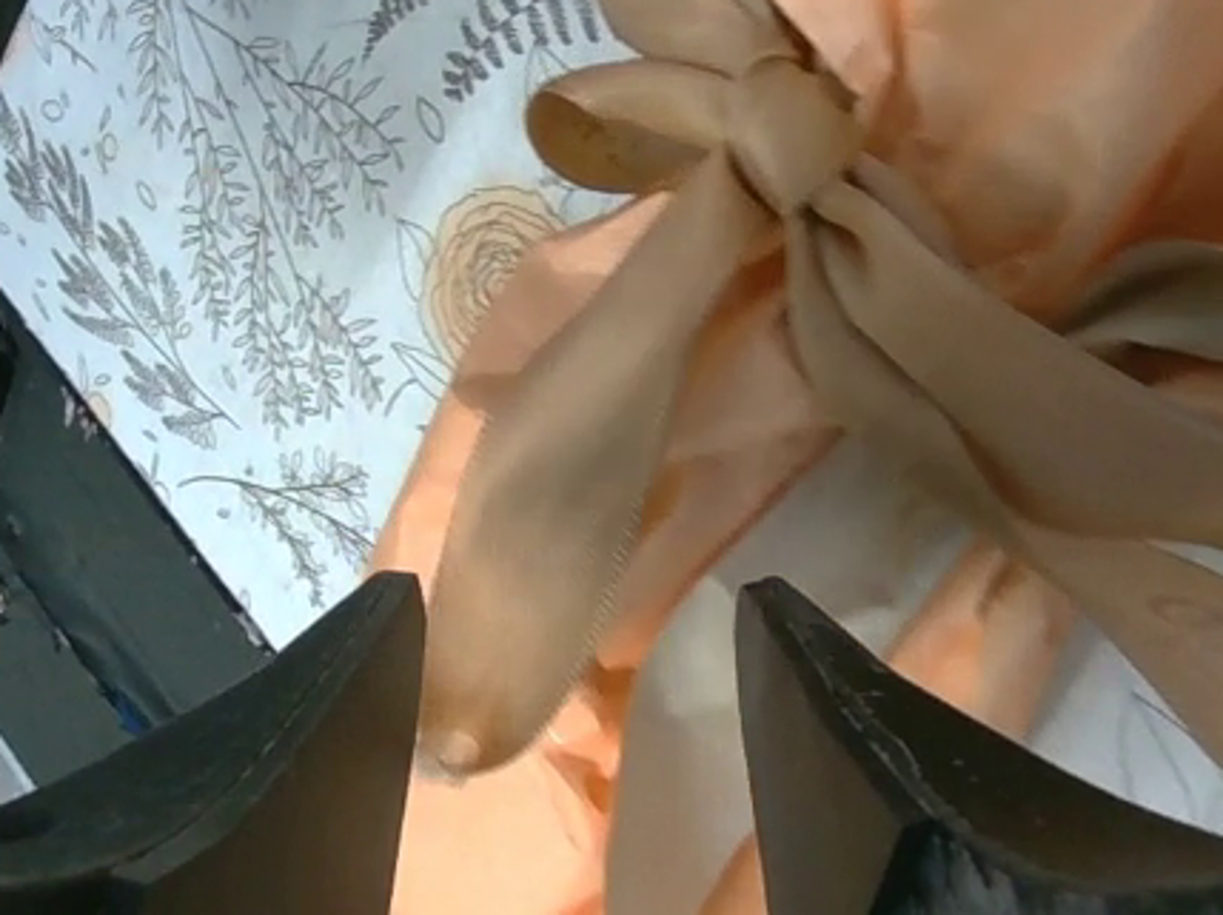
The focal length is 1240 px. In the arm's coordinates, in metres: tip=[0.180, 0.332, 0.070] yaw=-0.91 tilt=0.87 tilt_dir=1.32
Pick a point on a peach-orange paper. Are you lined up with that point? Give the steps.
Peach-orange paper: pixel (1181, 129)
Where the gripper would land if lowered straight down: (596, 593)
Offset right in the image: about 0.059 m
Offset up in the image: about 0.054 m
Image right, in the arm's axes = (cos(yaw), sin(yaw)) = (cos(-0.91), sin(-0.91)) = (0.614, -0.790)
Image up, in the arm's axes = (-sin(yaw), cos(yaw)) = (0.790, 0.614)
Move = offset right * image right + offset up * image up = 0.059 * (0.614, -0.790) + 0.054 * (0.790, 0.614) = (0.079, -0.013) m
New position = tip + move = (0.180, 0.332) + (0.079, -0.013) = (0.259, 0.319) m
Distance to move = sqrt(0.079^2 + (-0.013)^2) = 0.080 m
Lined up (within 0.02 m)? 0.080 >= 0.02, so no
